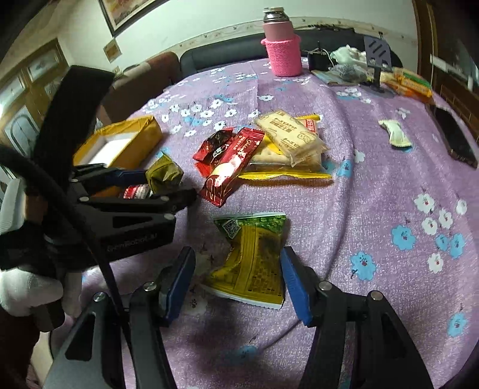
Which one is more distant from the lens: the red-and-white packet near (218, 187) or the yellow packet near (250, 277)?
The red-and-white packet is further away.

what's the real distance the yellow packet near (250, 277) to the red-and-white packet near (218, 187)
About 0.091 m apart.

Need to know how long the red-and-white packet near (218, 187) is before moving on.
Best guess, 0.084 m.

